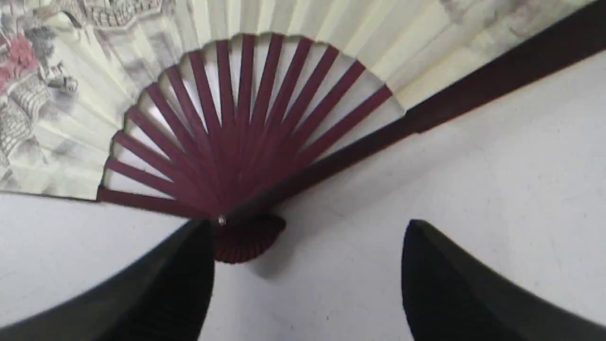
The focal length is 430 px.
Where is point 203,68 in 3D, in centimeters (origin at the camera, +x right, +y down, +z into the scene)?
(-6.6, -4.9, 27.3)

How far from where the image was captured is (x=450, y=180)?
0.222 metres

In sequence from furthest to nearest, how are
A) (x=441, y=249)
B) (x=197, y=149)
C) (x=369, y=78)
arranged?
(x=197, y=149) → (x=369, y=78) → (x=441, y=249)

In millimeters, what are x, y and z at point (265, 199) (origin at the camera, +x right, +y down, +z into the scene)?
(-22, 28, 226)

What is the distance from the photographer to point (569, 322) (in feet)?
0.218

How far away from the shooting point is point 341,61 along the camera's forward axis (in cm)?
23.8

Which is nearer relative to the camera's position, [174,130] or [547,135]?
[547,135]

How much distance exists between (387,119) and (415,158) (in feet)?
0.087

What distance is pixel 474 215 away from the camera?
8.51 inches

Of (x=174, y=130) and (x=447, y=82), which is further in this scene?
(x=174, y=130)

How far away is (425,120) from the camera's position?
0.211 metres

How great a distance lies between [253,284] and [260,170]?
0.069 metres

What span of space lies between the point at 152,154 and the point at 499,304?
249 millimetres

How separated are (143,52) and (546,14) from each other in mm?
242

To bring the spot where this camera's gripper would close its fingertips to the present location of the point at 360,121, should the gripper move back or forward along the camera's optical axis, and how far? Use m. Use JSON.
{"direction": "forward", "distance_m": 0.103}

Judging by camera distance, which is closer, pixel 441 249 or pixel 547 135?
pixel 441 249

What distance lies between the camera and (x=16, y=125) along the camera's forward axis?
32.8cm

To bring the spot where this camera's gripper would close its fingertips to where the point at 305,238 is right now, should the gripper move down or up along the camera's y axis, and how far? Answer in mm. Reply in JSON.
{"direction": "down", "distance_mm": 23}

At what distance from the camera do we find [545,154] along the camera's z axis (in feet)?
0.686

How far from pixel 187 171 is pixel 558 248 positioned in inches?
8.08

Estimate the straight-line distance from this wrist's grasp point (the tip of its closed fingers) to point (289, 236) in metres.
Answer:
0.129

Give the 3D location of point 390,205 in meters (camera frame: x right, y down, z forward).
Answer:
(0.044, 0.032, 0.230)

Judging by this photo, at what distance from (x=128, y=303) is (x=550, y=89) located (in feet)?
0.692

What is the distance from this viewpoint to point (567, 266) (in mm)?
200

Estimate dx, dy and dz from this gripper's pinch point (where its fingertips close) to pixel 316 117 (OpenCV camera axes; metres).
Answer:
(0.005, -0.045, 0.109)

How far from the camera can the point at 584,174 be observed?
0.665 ft

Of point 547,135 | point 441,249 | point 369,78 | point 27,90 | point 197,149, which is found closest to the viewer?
point 441,249
